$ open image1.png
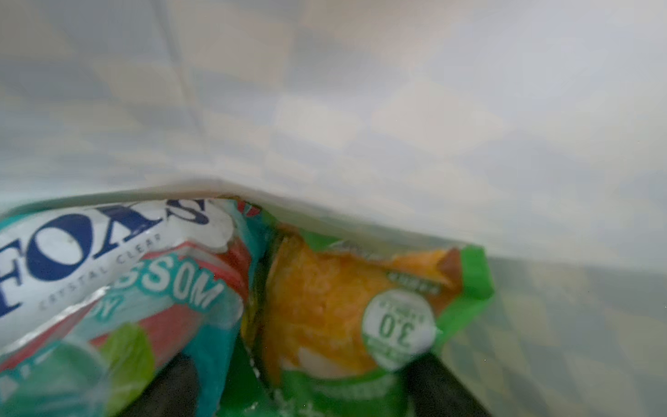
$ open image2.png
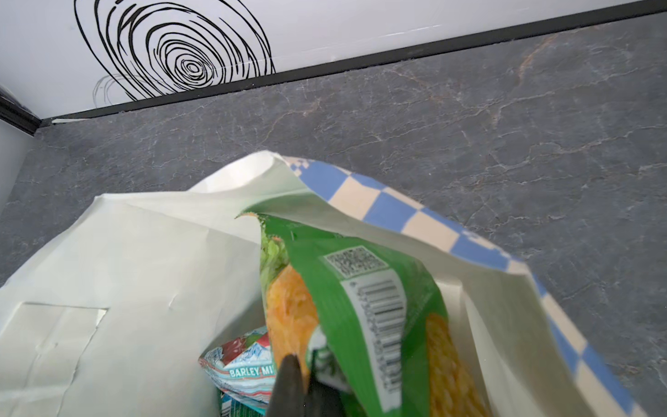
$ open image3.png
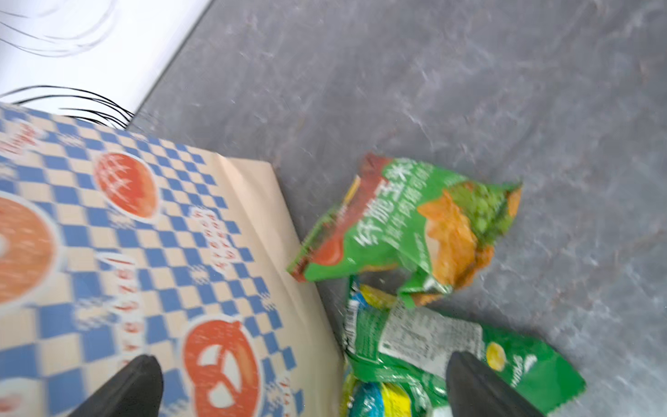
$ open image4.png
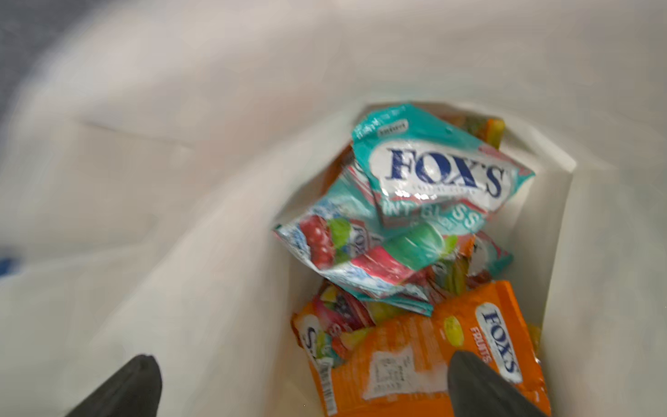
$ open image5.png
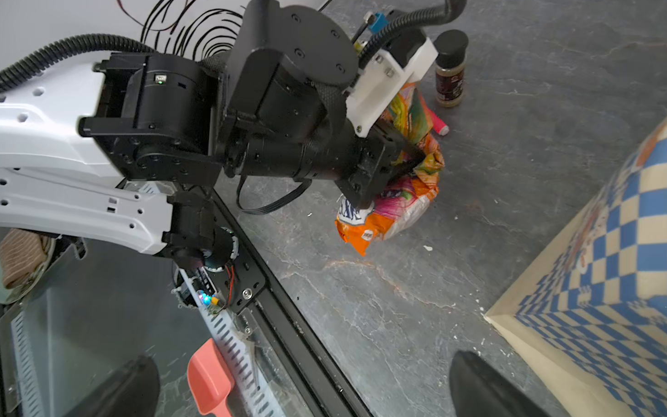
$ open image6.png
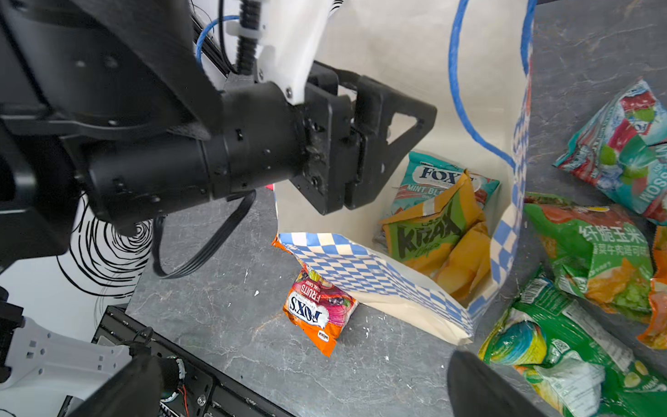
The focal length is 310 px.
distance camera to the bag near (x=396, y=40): 364 mm
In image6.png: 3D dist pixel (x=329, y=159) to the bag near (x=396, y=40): 273 mm
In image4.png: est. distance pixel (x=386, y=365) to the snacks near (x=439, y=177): 126 mm
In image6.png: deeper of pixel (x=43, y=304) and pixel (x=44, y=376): Pixel (x=43, y=304)
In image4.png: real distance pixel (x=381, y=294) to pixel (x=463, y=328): 58 mm
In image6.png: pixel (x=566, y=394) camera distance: 320 mm
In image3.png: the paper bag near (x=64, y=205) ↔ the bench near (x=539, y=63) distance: 314 mm
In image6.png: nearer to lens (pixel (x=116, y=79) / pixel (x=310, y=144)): Pixel (x=116, y=79)
